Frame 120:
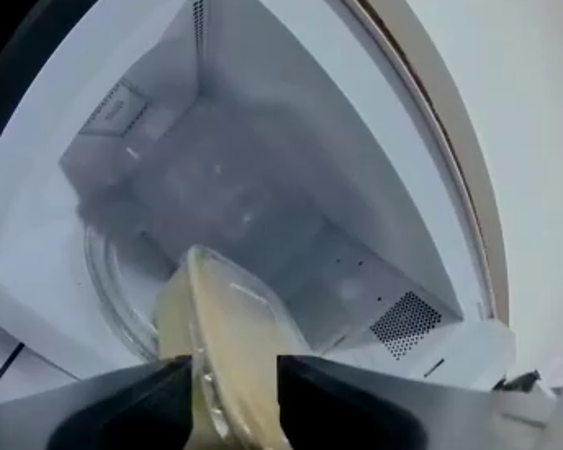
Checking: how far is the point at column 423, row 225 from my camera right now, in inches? ~5.4 inches
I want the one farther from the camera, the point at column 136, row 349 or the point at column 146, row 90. the point at column 146, row 90
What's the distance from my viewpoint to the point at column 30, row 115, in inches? ~2.2 inches
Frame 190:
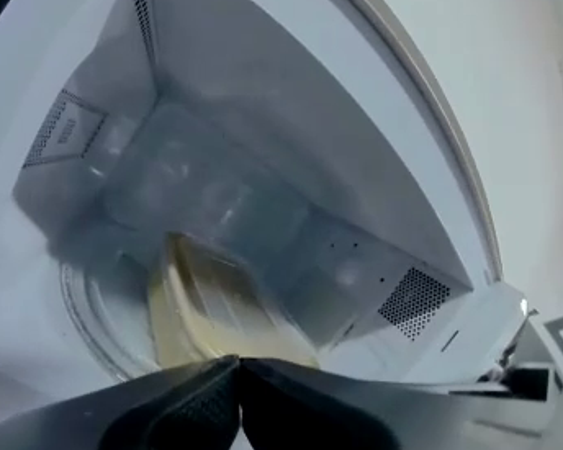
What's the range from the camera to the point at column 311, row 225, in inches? ~15.3 inches
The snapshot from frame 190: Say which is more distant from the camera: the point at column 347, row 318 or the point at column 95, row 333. the point at column 347, row 318
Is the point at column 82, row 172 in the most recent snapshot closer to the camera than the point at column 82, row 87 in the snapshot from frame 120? nope
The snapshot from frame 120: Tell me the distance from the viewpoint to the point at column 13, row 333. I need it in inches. ~3.2 inches
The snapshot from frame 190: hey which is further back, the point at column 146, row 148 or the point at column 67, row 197 the point at column 146, row 148
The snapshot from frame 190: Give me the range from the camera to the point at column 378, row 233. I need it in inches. ~10.4 inches
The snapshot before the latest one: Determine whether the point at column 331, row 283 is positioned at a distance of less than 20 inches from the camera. yep
